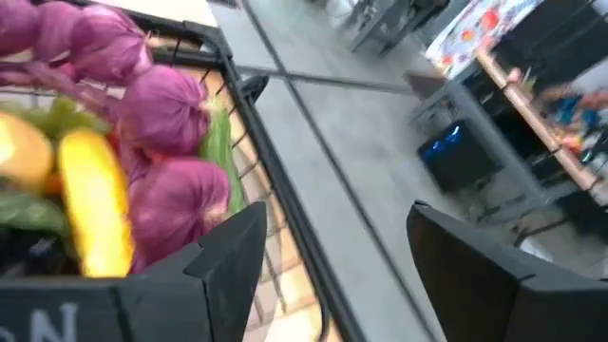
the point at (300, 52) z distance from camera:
258.5 cm
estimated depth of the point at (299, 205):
39.0 cm
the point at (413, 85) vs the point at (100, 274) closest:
the point at (100, 274)
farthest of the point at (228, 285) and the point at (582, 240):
the point at (582, 240)
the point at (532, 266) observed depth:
6.6 cm
